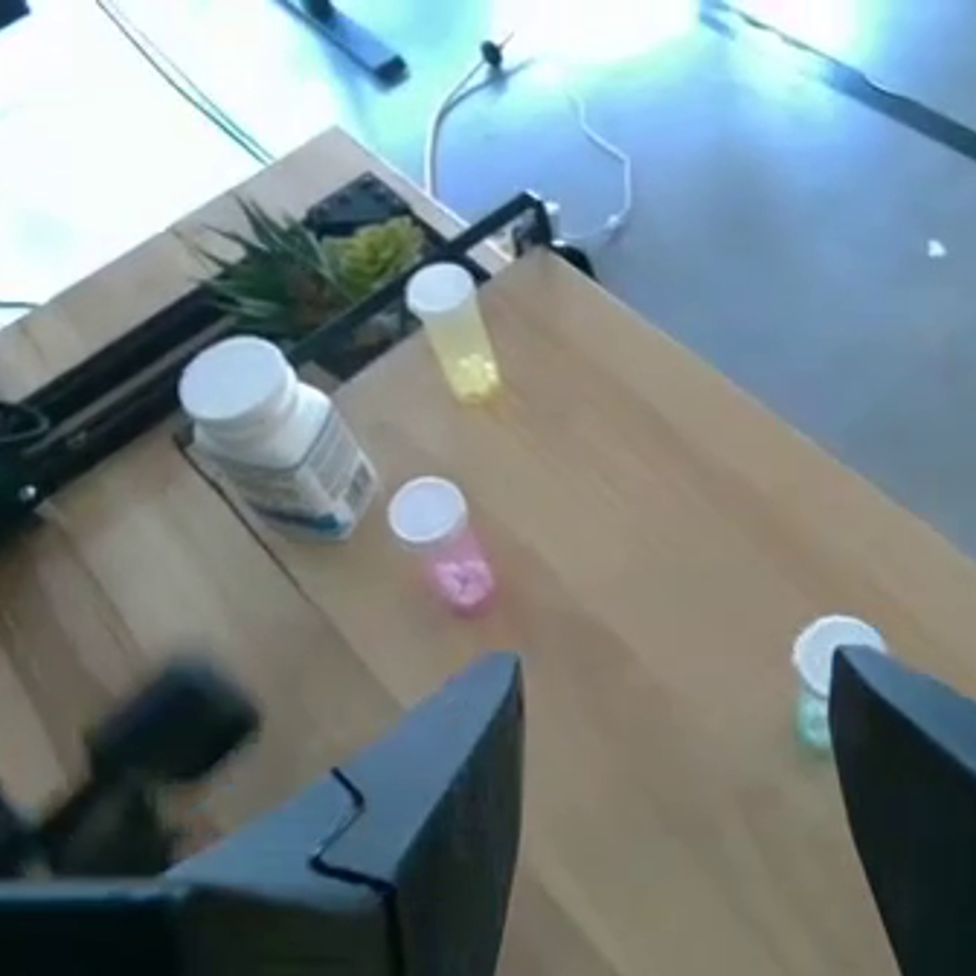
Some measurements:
Q1. open gripper how much for the small bottle near column 277, row 440?
(a) 4.9 cm
(b) 3.5 cm
A1. a

Q2. How far is the pale yellow bottle near column 445, row 303 away from the small bottle near column 277, row 440?
(a) 8.7 cm
(b) 14.0 cm
A2. a

Q3. What's the end-to-end length of the small bottle near column 277, row 440?
(a) 1.6 cm
(b) 5.0 cm
(c) 8.9 cm
(d) 2.8 cm
A3. c

